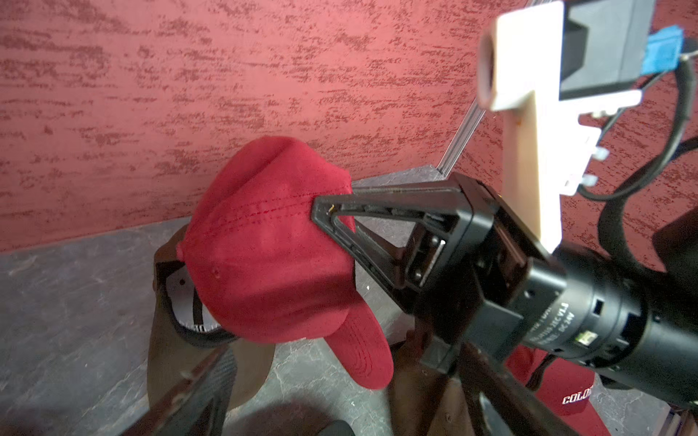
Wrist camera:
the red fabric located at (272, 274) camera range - 15.1cm.
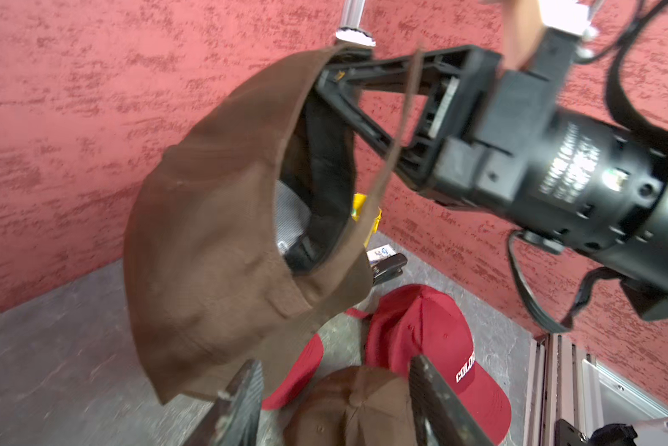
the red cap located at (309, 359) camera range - 44.2cm.
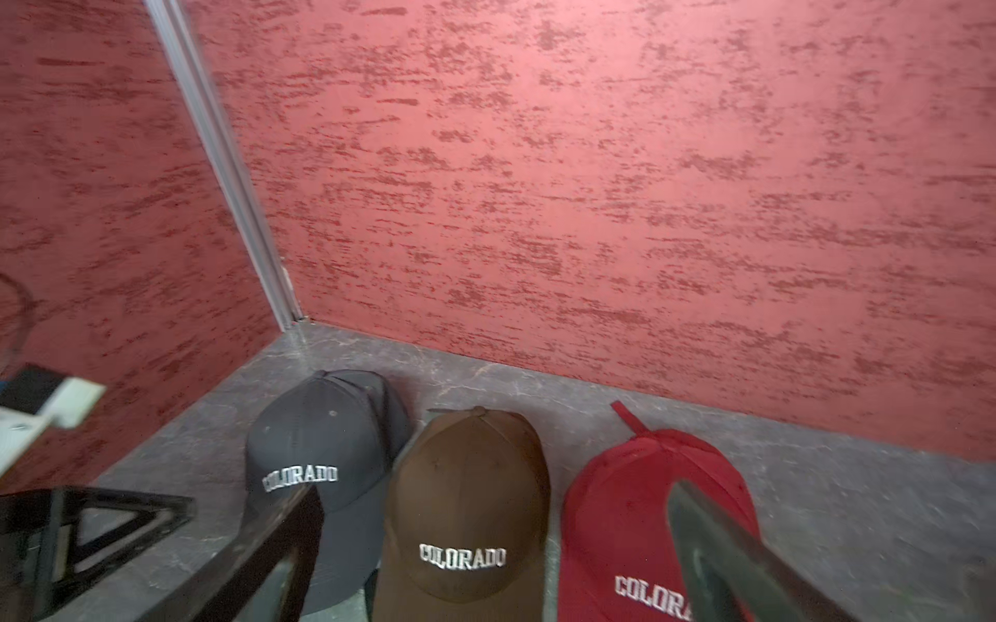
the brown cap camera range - 31.2cm.
